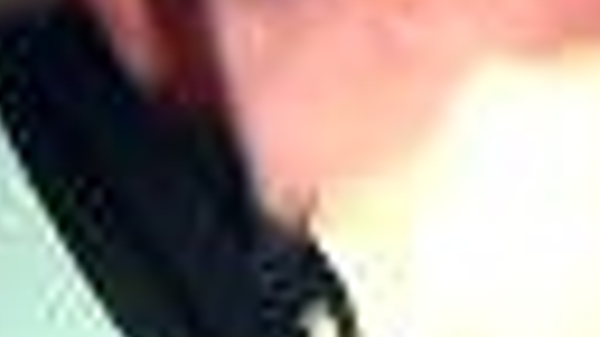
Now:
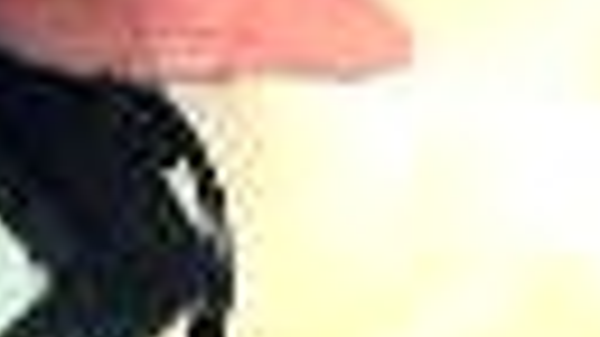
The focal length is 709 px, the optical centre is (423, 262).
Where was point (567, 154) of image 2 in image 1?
out of view
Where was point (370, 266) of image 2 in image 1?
[553, 313]
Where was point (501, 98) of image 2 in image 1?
out of view
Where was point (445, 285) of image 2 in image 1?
out of view
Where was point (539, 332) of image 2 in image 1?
out of view
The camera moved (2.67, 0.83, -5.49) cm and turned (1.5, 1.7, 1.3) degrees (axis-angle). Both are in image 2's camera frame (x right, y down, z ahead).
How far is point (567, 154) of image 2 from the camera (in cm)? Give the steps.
Same point in image 1: out of view, so can't triangulate
Estimated depth ≈ 15.7 cm
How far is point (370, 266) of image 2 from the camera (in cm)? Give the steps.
Same point in image 1: (553, 313)
Lens distortion: small
Without the rotation = (553, 313) rotated by (-1.5, -1.7, -1.3) degrees = (533, 329)
Shift in x = 533 - 370 = 163 px
Pixels from centre = 533 - 423 = 110 px
Depth = (focal length * move right - pixels from centre * move ahead) / shift = (709 * 2.67 - 110 * (-5.49)) / 163 = (1893.03 - (-603.9)) / 163 = 2496.93 / 163 = 15.3 cm
